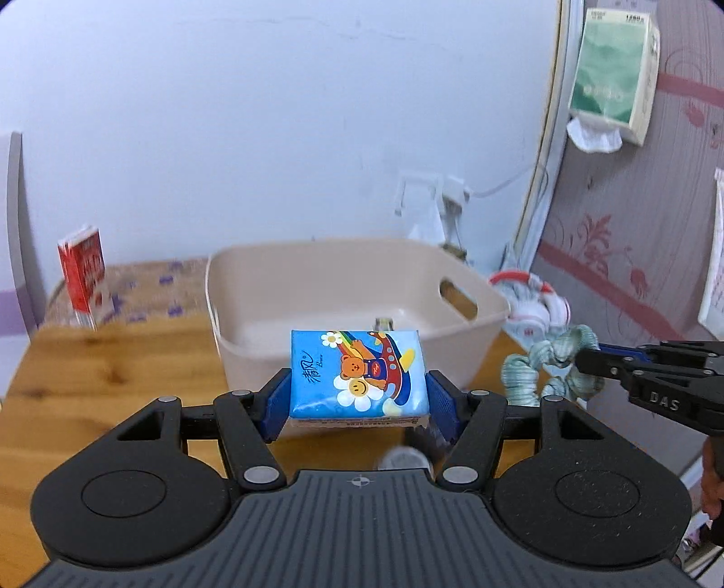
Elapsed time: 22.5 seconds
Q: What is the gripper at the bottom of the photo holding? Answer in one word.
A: Box
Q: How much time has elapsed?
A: The elapsed time is 22.5 seconds.
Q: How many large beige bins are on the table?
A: Just one
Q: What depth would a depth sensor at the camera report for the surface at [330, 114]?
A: 546 millimeters
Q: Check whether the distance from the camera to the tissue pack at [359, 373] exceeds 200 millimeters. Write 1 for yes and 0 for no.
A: 0
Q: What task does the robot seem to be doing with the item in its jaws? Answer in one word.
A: Packing
